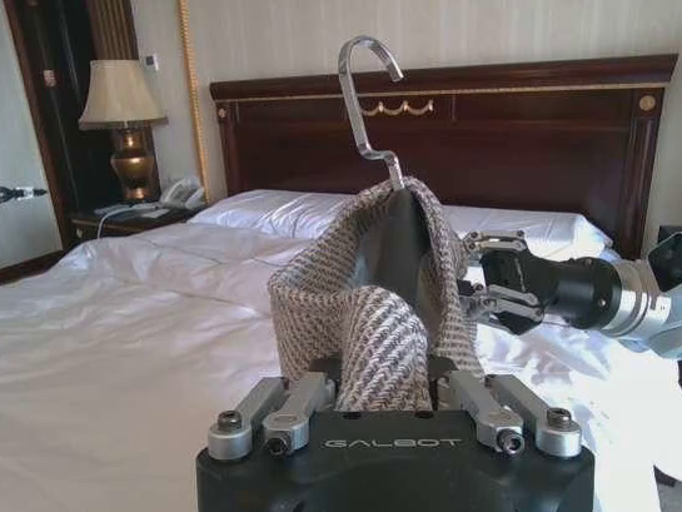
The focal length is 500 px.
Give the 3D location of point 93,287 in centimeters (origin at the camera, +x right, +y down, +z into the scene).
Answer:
(-76.6, 9.7, 153.7)

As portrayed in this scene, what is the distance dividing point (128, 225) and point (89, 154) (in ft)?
5.382

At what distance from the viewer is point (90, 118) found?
2.441 m

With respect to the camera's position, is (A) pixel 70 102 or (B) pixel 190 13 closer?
(B) pixel 190 13

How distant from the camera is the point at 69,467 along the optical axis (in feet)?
2.477

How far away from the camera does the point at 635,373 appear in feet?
2.873

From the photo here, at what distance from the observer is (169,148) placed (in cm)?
279.7

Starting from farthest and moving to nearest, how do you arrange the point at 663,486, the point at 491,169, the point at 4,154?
the point at 4,154, the point at 491,169, the point at 663,486

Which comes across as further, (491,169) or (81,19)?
(81,19)

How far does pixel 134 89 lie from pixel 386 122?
4.302 ft

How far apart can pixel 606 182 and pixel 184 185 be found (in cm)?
194.4

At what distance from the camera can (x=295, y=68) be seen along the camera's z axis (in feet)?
7.356

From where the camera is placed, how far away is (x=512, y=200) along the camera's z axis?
1.898 metres

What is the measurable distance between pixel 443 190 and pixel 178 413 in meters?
1.450

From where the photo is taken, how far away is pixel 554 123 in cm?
173.6

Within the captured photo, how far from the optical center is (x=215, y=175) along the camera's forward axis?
2.680 m

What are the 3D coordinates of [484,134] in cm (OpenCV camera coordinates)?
(55.1, -46.4, 187.0)

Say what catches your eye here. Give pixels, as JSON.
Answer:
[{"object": "knit", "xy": [368, 312]}, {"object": "hook", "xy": [349, 99]}]
